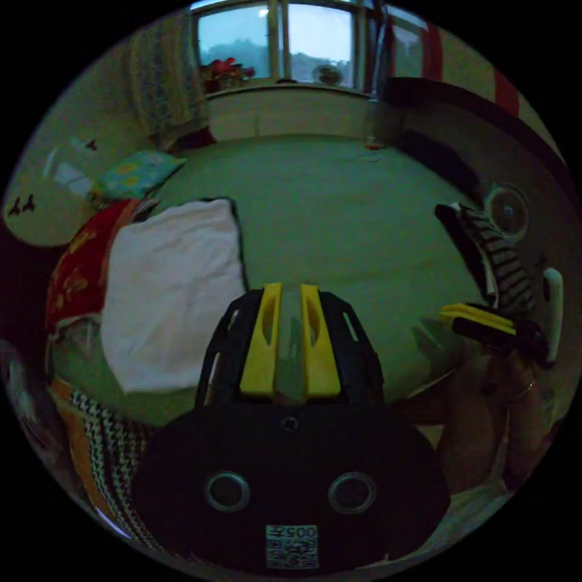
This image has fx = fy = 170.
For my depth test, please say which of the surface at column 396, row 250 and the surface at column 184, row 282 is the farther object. I'd go with the surface at column 396, row 250.
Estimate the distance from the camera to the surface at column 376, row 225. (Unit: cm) Roughly 54.9 cm from the viewpoint.
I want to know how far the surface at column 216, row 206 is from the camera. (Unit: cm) 46.5 cm.
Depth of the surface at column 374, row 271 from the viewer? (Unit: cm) I'd say 45.8 cm.
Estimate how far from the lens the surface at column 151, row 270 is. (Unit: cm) The surface at column 151, row 270 sits about 34.6 cm away.
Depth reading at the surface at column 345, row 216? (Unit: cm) Roughly 56.6 cm.
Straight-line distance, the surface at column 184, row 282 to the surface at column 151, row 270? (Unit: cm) About 11.2 cm.
